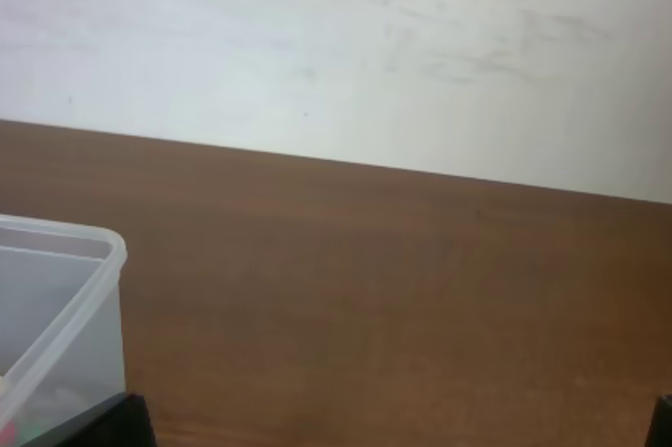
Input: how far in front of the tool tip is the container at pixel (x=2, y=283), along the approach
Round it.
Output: 0.16 m
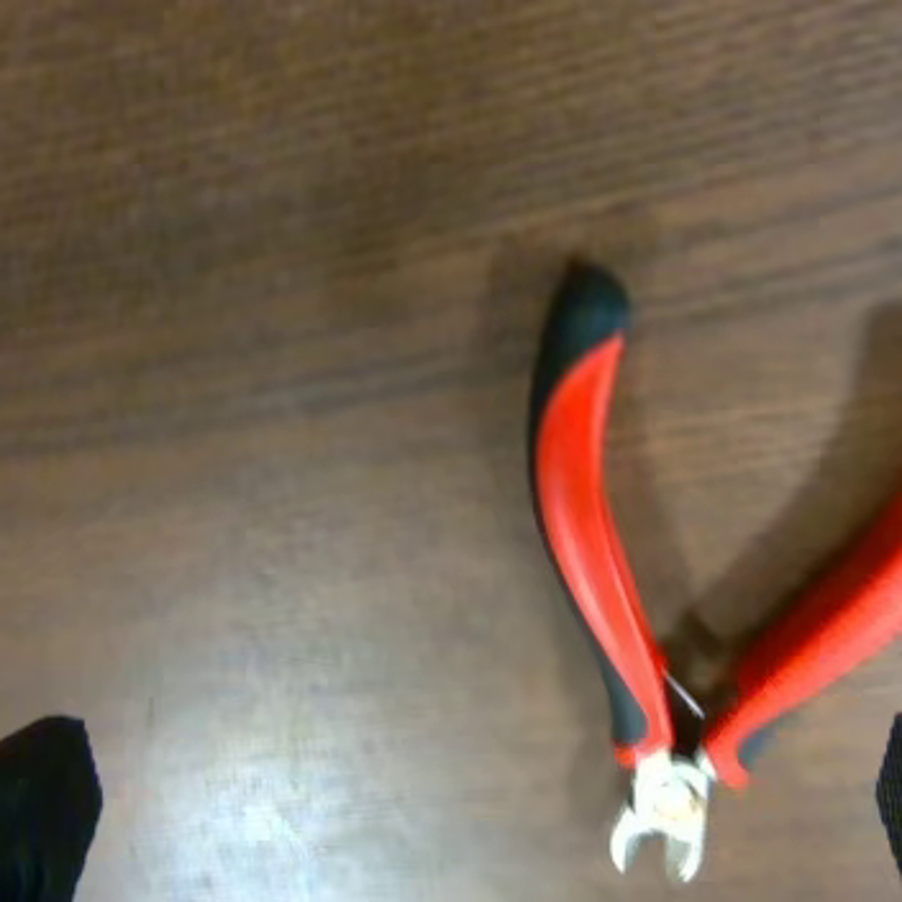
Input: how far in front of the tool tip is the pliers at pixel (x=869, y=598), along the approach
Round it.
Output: 0.03 m
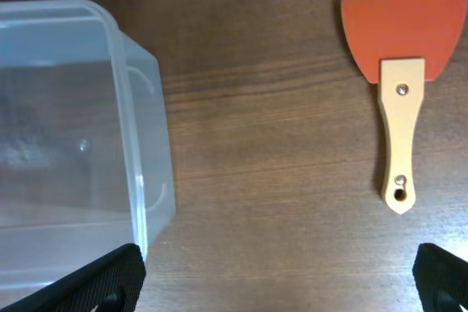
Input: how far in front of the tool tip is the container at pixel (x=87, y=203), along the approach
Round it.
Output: 0.18 m
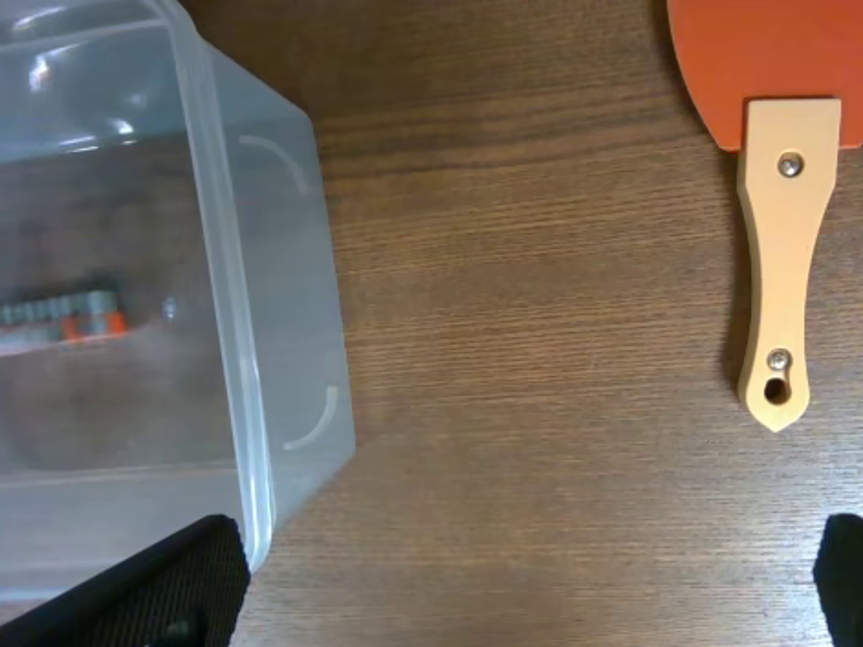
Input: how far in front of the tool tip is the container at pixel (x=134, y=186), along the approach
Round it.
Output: 0.22 m
